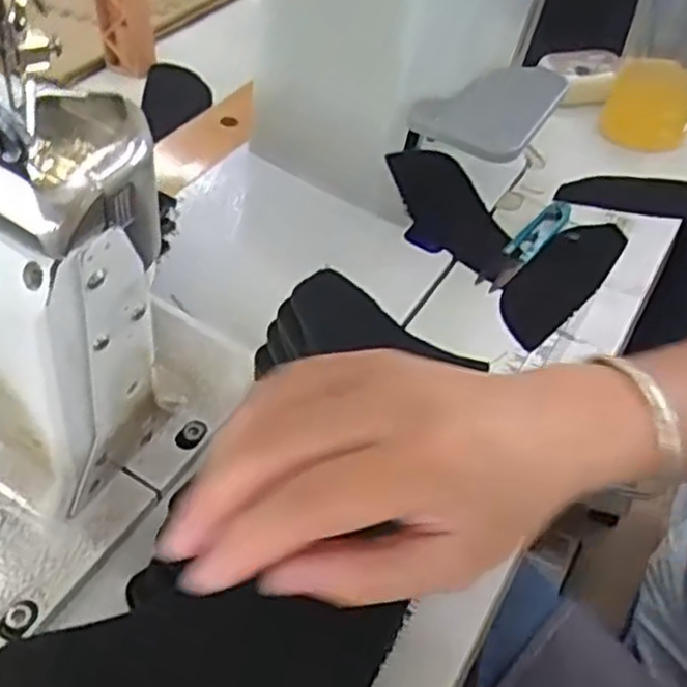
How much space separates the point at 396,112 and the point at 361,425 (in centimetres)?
35.2

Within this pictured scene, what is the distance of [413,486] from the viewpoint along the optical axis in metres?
0.213

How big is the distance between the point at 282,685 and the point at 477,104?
1.161 ft

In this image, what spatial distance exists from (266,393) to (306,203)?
1.062 ft

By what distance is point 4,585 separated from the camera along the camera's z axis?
332 millimetres

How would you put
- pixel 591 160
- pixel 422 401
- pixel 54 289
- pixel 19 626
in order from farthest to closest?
pixel 591 160, pixel 19 626, pixel 54 289, pixel 422 401

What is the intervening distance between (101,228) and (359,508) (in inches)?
5.17

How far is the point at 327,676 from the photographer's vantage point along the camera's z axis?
0.890 feet

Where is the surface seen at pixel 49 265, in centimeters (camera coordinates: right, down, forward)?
(-9.6, -2.5, 25.3)

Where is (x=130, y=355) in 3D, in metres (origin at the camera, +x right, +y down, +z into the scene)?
(-0.088, 0.005, 0.320)

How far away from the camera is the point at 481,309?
0.504 meters

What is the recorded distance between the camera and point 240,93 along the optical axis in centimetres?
57.4

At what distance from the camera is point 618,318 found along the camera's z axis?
1.602 feet

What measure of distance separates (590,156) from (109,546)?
466mm

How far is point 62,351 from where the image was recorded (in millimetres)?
280

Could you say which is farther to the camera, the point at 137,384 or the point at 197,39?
the point at 197,39

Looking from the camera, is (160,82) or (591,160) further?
(160,82)

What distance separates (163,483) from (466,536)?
186 millimetres

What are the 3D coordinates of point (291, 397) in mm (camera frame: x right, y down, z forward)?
(-15, 16, 230)

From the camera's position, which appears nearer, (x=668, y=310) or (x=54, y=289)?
(x=54, y=289)

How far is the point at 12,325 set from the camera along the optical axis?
27.3 cm

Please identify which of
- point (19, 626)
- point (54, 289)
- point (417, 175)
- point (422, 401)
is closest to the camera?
point (422, 401)

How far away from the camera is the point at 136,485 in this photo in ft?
1.208
